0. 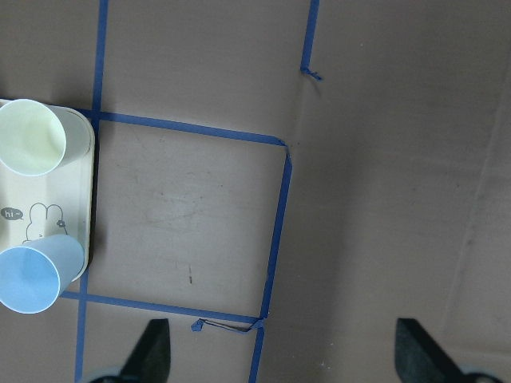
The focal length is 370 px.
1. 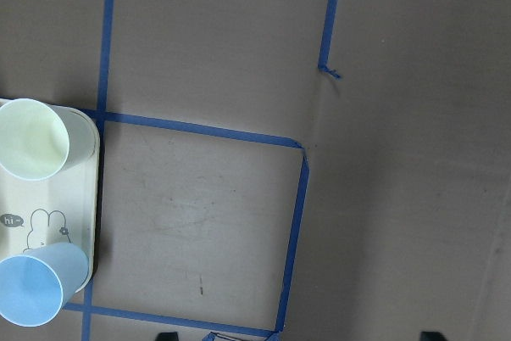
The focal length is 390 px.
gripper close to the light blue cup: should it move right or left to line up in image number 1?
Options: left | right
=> left
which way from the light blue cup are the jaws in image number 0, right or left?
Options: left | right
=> right
